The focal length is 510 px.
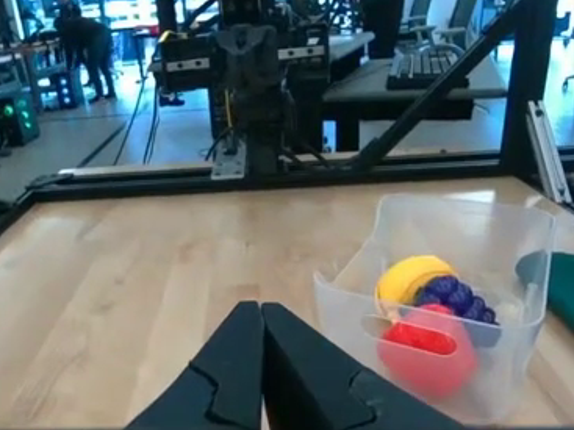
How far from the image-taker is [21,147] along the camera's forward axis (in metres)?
4.492

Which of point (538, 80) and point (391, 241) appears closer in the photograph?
point (391, 241)

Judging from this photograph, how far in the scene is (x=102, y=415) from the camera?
13.15 inches

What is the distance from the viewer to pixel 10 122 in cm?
446.8

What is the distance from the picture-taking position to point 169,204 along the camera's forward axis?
2.388 ft

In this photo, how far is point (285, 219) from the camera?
2.160ft

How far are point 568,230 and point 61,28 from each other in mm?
5060

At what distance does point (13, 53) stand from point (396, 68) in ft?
14.316

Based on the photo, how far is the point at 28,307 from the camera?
1.535 ft

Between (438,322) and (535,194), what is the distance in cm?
46.9

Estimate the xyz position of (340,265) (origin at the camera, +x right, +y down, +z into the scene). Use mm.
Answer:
(53, 53, 540)

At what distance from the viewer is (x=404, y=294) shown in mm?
428

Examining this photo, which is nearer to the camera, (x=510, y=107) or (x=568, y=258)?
(x=568, y=258)

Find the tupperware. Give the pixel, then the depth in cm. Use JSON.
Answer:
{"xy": [441, 318], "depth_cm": 31.0}

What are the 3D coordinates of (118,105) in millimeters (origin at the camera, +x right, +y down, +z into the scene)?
(-1745, -1128, 5086)

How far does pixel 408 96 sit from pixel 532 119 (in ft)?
1.160

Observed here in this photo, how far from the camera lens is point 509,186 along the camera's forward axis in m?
0.741

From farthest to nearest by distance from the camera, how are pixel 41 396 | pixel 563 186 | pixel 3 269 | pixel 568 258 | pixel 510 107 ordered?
pixel 510 107 → pixel 563 186 → pixel 3 269 → pixel 568 258 → pixel 41 396
